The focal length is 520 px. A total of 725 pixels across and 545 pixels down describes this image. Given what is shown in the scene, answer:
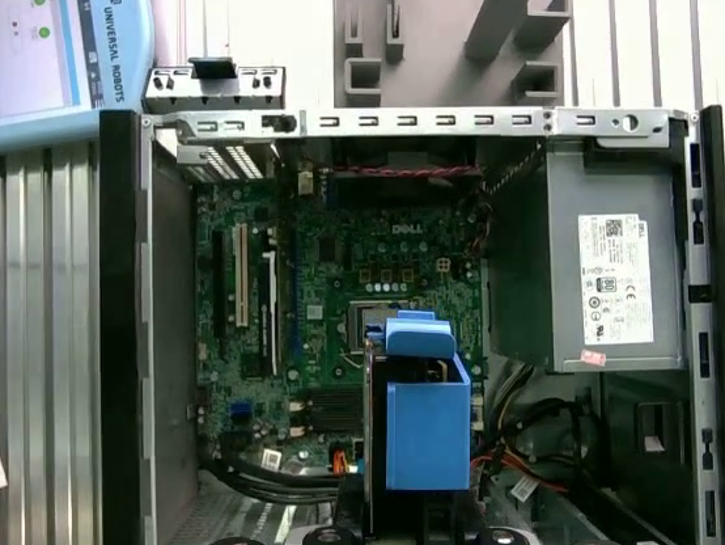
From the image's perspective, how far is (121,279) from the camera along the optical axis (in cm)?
28.7

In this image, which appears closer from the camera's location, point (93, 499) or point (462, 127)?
point (462, 127)

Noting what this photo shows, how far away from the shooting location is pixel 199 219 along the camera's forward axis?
0.447 metres

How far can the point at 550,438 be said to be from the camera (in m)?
0.445

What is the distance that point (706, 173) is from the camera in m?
0.300

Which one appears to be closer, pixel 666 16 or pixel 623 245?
pixel 623 245

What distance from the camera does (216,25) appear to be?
0.478 meters

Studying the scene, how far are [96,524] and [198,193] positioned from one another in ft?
0.989

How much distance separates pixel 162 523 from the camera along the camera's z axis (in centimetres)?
31.1

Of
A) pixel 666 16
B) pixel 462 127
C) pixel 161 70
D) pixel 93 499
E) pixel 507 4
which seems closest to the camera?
pixel 462 127

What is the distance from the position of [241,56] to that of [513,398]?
389mm

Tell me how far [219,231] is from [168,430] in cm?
16.6

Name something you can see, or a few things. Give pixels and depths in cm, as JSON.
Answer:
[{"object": "disk", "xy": [427, 419], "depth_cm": 11.8}, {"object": "power supply", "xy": [584, 275], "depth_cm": 30.6}]

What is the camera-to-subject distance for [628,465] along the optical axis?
0.396 meters

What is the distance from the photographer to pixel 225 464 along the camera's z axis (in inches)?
15.25

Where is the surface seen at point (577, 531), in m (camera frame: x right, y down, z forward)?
(0.151, 0.181, 0.348)

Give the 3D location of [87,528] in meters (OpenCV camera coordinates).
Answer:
(-0.240, 0.223, 0.443)

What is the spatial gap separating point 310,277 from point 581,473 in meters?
0.285
